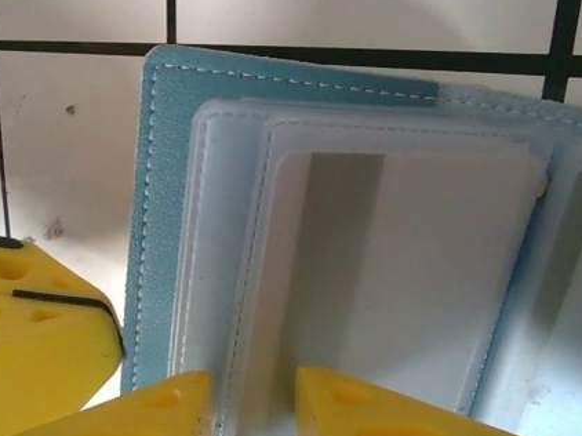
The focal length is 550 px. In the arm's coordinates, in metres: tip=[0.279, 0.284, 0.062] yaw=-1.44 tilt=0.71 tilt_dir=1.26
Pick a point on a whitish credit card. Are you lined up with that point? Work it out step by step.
Whitish credit card: pixel (424, 261)
Spot straight below the gripper: (255, 398)
Offset right in the image ≈ 0.021 m
Offset up in the image ≈ 0.024 m
Image right, in the arm's axes = (cos(yaw), sin(yaw)) = (cos(-1.44), sin(-1.44)) = (0.130, -0.991)
Image up, in the arm's axes = (-sin(yaw), cos(yaw)) = (0.991, 0.130)
Move = offset right × image right + offset up × image up = 0.021 × (0.130, -0.991) + 0.024 × (0.991, 0.130) = (0.027, -0.018) m
New position = tip + move = (0.279, 0.284) + (0.027, -0.018) = (0.306, 0.266) m
Distance to move = √(0.027² + (-0.018)²) = 0.032 m
Lined up (within 0.02 m)? 0.032 ≥ 0.02, so no
